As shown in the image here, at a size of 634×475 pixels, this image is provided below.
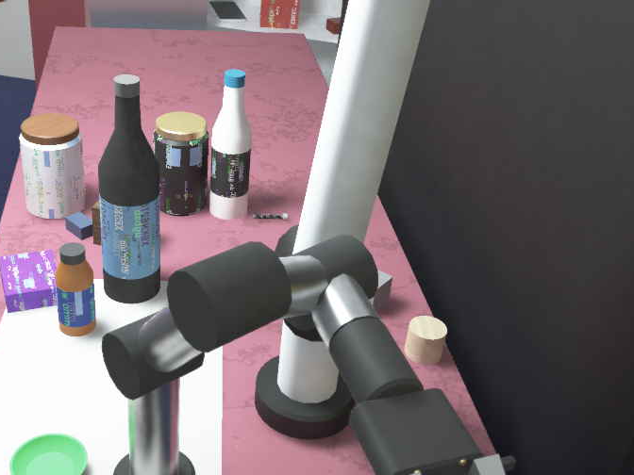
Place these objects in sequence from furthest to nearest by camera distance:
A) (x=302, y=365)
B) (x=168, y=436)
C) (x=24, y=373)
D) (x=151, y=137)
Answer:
(x=151, y=137)
(x=24, y=373)
(x=302, y=365)
(x=168, y=436)

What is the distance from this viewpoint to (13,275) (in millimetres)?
1066

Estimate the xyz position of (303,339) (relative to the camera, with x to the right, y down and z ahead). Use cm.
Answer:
(-1.4, 10.8, 87.4)

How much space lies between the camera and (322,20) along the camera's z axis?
2.310 meters

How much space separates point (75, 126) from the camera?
3.940 feet

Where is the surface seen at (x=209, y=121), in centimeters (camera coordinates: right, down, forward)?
(-20.6, -22.5, 159.1)

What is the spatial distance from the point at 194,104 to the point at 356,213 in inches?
36.87

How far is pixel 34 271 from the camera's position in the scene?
3.535ft

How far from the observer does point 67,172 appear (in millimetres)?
1206

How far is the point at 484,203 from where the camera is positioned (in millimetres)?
1197

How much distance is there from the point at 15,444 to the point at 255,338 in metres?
0.320

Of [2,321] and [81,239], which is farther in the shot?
[81,239]

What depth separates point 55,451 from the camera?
859mm

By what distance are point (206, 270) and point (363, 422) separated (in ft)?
0.494

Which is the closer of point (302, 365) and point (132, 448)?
point (132, 448)

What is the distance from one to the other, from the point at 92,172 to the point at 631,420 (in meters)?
0.921

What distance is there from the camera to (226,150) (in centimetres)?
122.9

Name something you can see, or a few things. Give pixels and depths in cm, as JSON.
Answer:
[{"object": "cylinder", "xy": [425, 339], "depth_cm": 102.8}, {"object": "bottle", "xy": [75, 291], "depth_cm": 98.5}]
